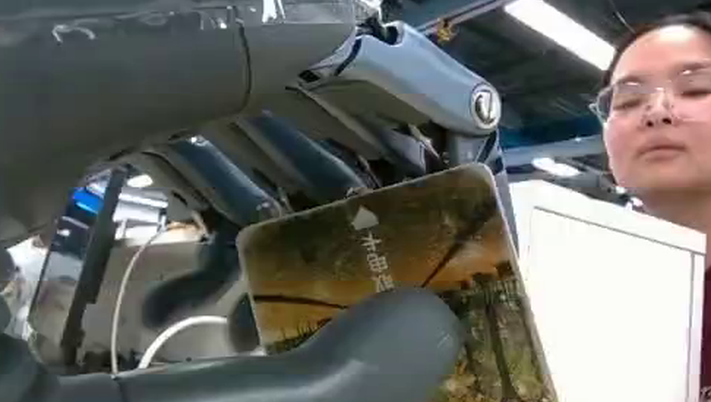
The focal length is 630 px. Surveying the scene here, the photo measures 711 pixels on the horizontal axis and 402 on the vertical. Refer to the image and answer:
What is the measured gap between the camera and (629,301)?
424mm

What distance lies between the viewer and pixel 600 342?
1.355 feet

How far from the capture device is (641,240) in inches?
16.82

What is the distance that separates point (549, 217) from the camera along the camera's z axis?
0.386 m

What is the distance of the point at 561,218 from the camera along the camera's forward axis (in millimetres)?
390

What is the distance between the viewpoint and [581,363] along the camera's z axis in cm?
40.4

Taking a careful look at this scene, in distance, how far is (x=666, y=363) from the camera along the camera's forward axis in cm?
44.5

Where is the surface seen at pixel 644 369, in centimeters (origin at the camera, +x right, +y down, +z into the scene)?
(21.4, 12.5, 43.3)

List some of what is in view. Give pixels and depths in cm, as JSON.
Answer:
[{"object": "white box", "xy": [615, 351], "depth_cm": 41.9}]

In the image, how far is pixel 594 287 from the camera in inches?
16.08

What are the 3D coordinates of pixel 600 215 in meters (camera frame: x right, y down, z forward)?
(0.165, 0.010, 0.404)
